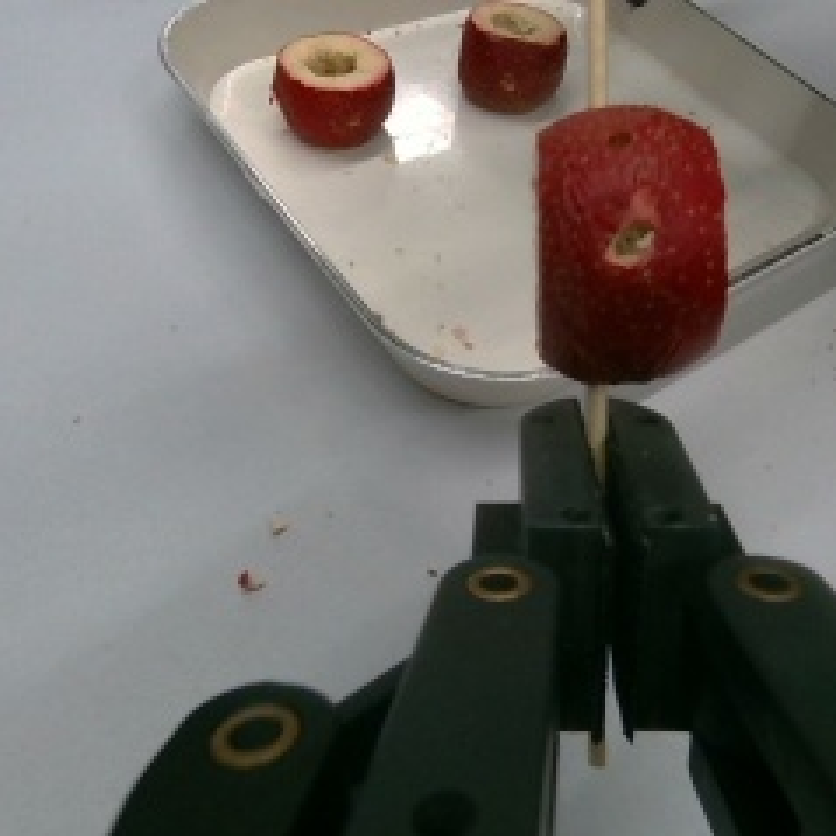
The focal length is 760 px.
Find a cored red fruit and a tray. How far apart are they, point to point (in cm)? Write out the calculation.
Cored red fruit: pixel (631, 197), depth ≈ 7.0 cm
Tray: pixel (411, 208), depth ≈ 18.5 cm
Gap across the image ≈ 4.7 cm
Depth gap = 18.5 - 7.0 = 11.5 cm
Straight-line distance = √(gap across the image² + depth gap²) = √(4.7² + 11.5²) = 12.4 cm
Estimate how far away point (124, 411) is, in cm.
14.6
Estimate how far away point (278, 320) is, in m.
0.16
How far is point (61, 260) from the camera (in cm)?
16.6
